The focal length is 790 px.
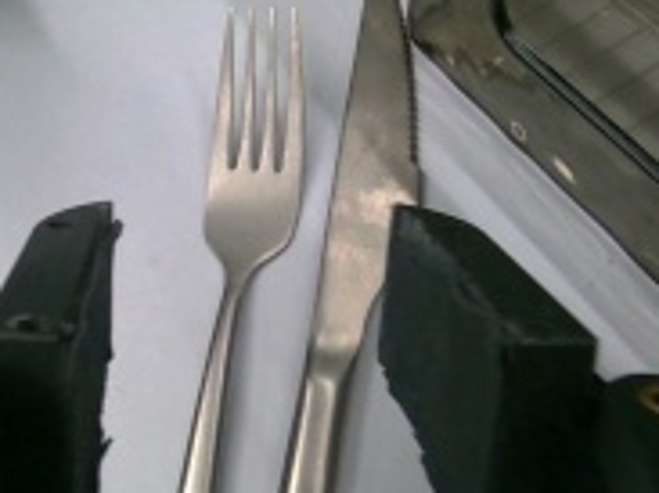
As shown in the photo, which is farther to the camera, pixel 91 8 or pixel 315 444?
pixel 91 8

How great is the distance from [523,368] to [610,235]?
0.125 m

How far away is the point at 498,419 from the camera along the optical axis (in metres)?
0.074

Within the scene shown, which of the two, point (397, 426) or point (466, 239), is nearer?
point (466, 239)

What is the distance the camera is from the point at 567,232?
0.190m

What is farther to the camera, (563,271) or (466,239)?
(563,271)

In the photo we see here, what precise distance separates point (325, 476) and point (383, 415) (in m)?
0.019

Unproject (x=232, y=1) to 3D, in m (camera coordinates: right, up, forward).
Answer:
(-0.029, 0.073, 0.230)

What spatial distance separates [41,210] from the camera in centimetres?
20.1

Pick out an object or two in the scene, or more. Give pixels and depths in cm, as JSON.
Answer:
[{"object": "fork", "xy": [228, 314], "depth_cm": 18.3}]

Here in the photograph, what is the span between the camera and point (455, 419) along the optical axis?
0.271 ft

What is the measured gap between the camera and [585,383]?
0.074 metres

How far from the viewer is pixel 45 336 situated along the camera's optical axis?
6.8 cm

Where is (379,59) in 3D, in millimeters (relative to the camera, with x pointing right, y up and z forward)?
(13, 50, 213)

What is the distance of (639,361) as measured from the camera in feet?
0.579

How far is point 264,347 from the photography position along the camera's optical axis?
181 millimetres

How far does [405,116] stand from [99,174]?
8.2 cm

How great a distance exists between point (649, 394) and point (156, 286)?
0.135 m
